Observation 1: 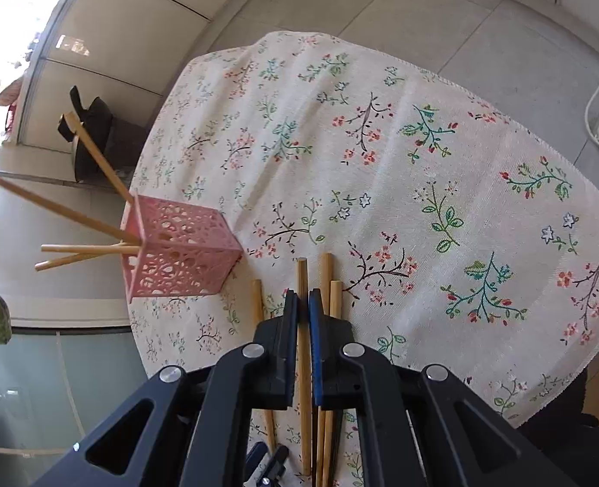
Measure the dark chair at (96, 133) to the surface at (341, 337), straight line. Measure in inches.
Approximately 39.7 in.
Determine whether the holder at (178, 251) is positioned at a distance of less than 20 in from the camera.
Yes.
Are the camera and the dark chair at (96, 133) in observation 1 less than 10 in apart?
No.
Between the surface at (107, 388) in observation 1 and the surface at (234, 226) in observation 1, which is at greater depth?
The surface at (107, 388) in observation 1.
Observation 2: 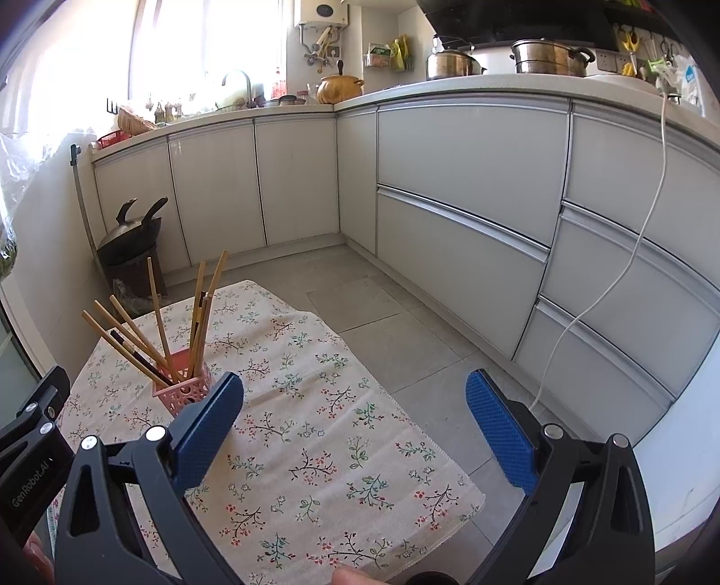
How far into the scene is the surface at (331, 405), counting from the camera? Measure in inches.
Approximately 14.4 in.
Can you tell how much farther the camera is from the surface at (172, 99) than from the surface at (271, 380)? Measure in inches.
Approximately 27.6 in.
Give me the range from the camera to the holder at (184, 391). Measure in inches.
Approximately 10.7 in.
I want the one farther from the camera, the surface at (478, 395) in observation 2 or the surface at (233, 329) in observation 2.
The surface at (233, 329) in observation 2.
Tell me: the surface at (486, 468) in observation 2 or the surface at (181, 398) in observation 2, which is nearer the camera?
The surface at (181, 398) in observation 2.
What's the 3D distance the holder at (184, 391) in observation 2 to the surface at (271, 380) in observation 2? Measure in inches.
Approximately 5.9 in.
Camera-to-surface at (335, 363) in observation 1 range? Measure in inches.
Approximately 2.9 in.
